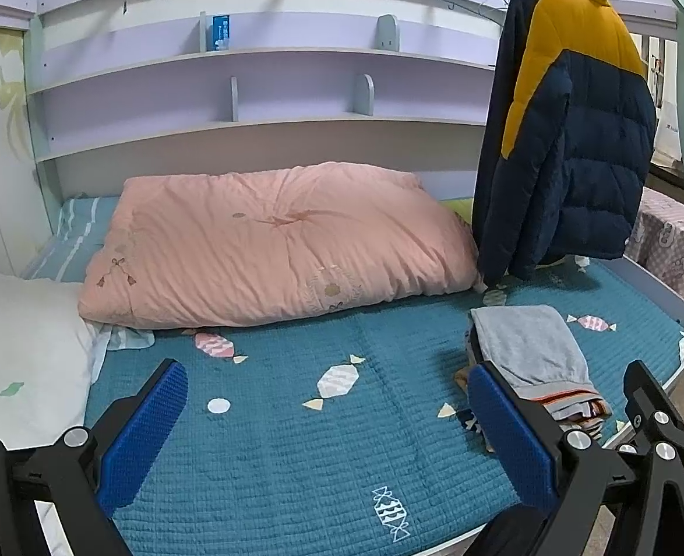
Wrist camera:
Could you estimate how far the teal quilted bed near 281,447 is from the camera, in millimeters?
529 millimeters

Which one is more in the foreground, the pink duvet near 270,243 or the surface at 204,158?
The pink duvet near 270,243

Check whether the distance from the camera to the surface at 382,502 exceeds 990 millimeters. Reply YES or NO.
NO

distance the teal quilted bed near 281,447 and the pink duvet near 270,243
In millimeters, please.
415 millimeters

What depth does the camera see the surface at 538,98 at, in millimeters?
538 millimeters

